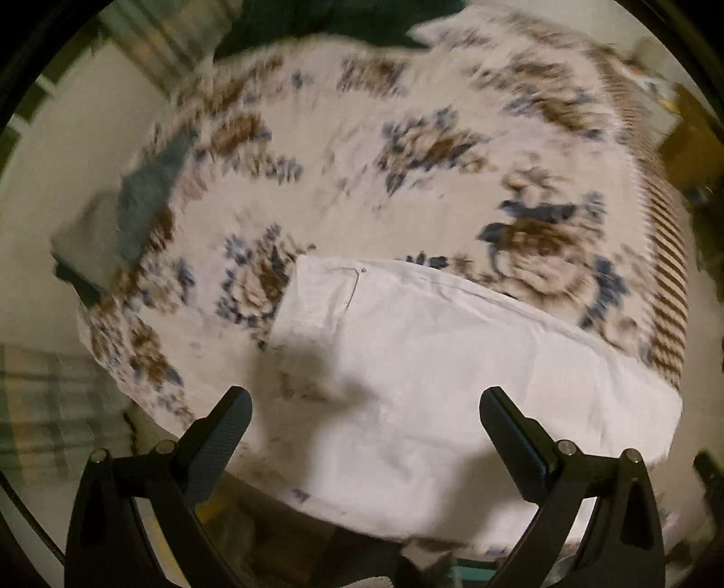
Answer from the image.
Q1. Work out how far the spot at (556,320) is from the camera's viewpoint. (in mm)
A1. about 342 millimetres

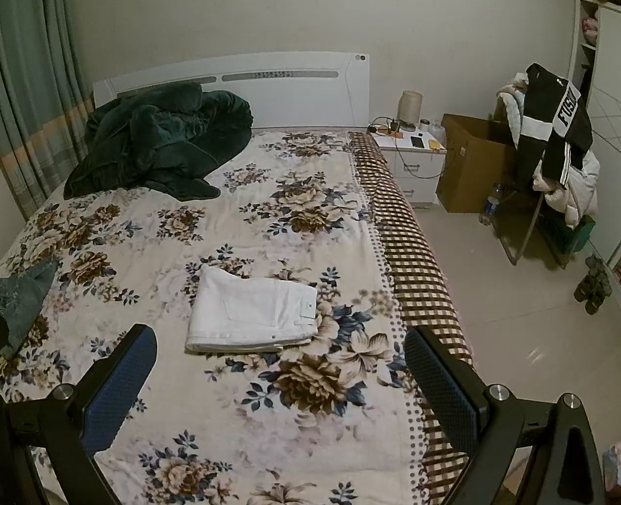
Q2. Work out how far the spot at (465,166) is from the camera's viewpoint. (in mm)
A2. about 1667 millimetres

